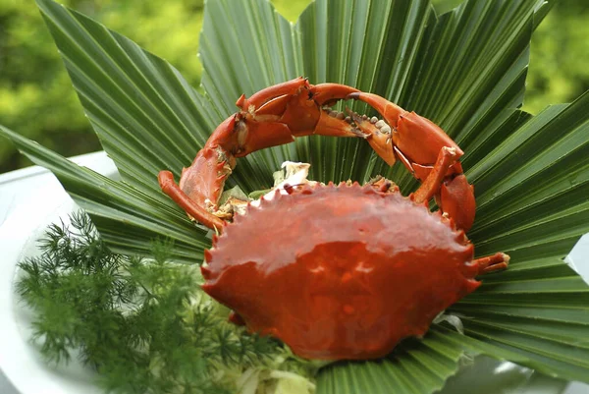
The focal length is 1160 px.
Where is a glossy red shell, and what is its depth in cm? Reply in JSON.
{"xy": [340, 269], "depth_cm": 57.8}
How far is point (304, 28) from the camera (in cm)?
77.4
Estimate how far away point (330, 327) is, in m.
0.58
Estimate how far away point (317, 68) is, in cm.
76.9
